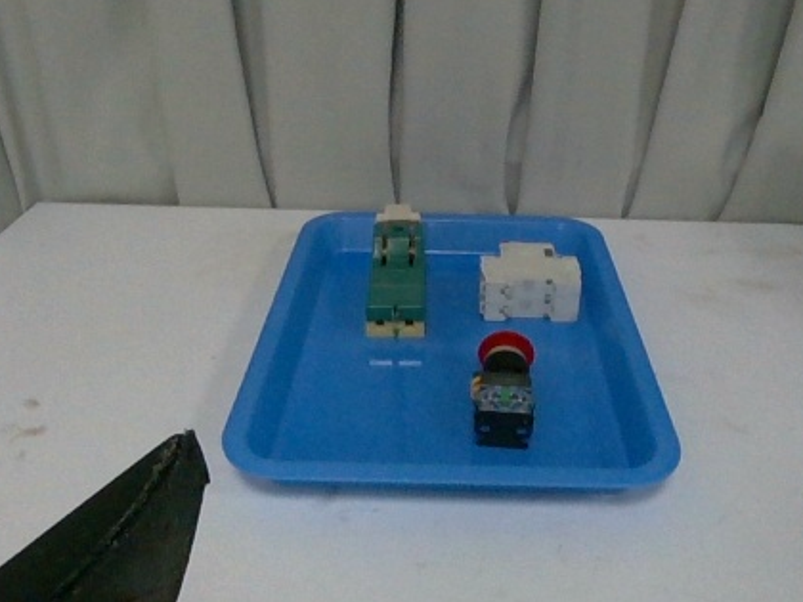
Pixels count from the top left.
required lateral move for the blue tray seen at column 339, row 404 - left
the blue tray forward separation from fingertips along the tool axis - 12.7 in
